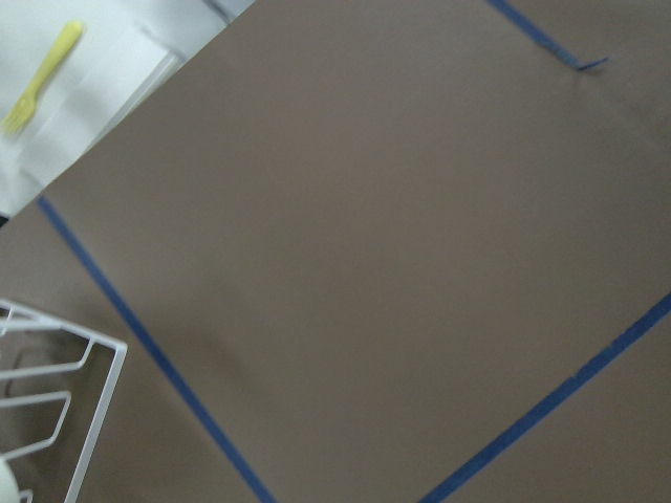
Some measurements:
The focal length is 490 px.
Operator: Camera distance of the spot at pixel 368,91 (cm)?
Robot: 38.8 cm
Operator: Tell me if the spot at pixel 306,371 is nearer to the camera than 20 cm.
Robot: No
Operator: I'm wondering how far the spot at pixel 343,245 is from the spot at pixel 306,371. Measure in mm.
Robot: 98 mm
